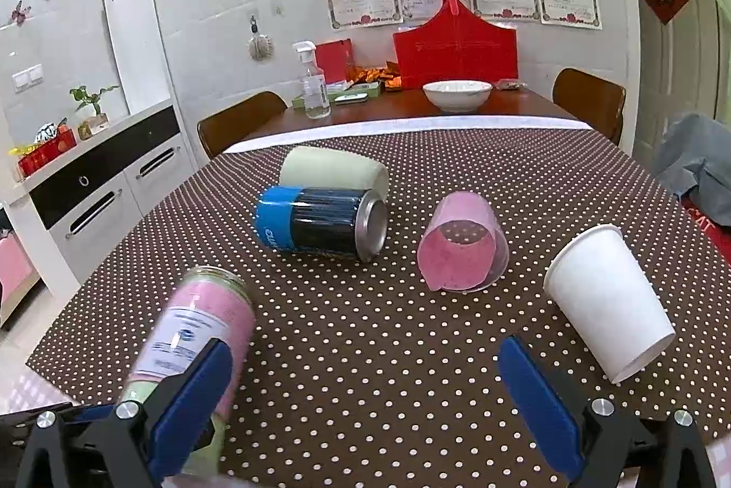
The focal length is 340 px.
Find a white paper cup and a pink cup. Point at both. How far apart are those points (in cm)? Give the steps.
White paper cup: at (609, 300), depth: about 16.2 cm
Pink cup: at (463, 249), depth: about 25.3 cm
Gap in the image plane: about 7.8 cm
Depth gap = 25.3 - 16.2 = 9.1 cm
Straight-line distance = sqrt(gap in the image plane^2 + depth gap^2) = sqrt(7.8^2 + 9.1^2) = 12.0 cm
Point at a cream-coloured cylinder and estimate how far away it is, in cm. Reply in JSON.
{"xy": [333, 167], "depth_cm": 33.8}
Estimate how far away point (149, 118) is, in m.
1.20
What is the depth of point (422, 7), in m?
1.00
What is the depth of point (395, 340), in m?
0.23
